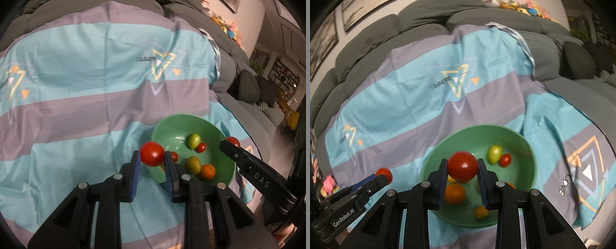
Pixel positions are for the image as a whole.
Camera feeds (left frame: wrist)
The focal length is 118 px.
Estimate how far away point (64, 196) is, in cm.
16.0
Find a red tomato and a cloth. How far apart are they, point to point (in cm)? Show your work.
Red tomato: at (152, 153), depth ≈ 11.8 cm
Cloth: at (95, 76), depth ≈ 32.2 cm
Gap in the image plane ≈ 26.0 cm
Depth gap = 32.2 - 11.8 = 20.4 cm
Straight-line distance = √(gap in the image plane² + depth gap²) = √(26.0² + 20.4²) = 33.0 cm
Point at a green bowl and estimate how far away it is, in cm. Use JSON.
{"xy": [168, 126], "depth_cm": 28.7}
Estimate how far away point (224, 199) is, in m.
0.053
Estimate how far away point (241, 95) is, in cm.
82.7
